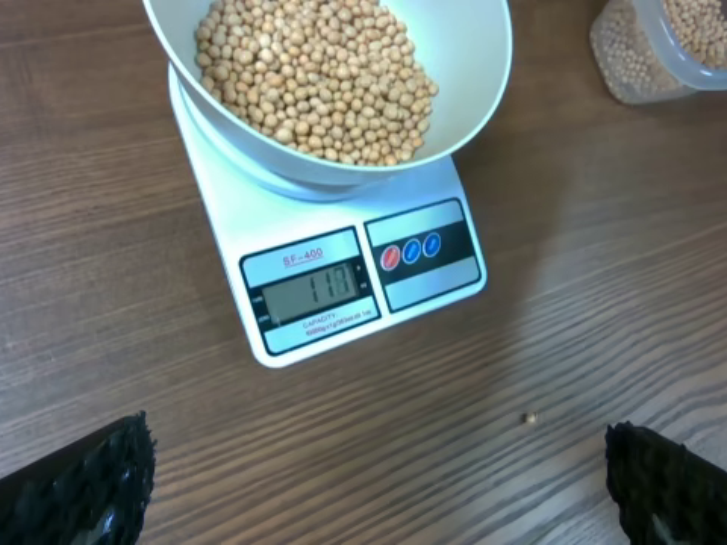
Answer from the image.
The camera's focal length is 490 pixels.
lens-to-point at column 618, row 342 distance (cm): 35
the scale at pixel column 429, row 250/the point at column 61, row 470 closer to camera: point at column 61, row 470
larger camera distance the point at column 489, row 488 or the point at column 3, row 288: point at column 489, row 488
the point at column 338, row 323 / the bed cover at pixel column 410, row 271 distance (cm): No bed cover in this image
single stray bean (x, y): column 527, row 420
